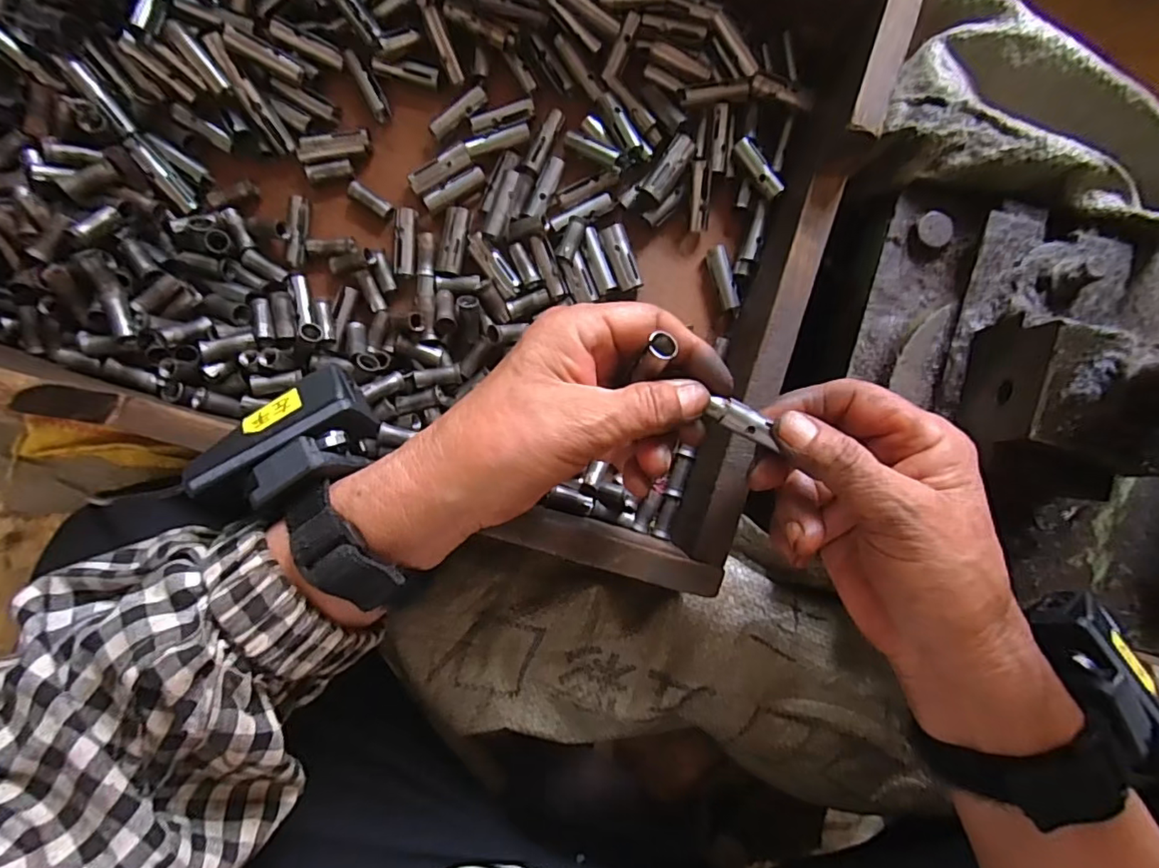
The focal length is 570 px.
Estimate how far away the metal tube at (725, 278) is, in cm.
33.0
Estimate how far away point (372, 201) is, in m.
0.31
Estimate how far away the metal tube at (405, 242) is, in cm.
31.8
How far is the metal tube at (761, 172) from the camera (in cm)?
31.7
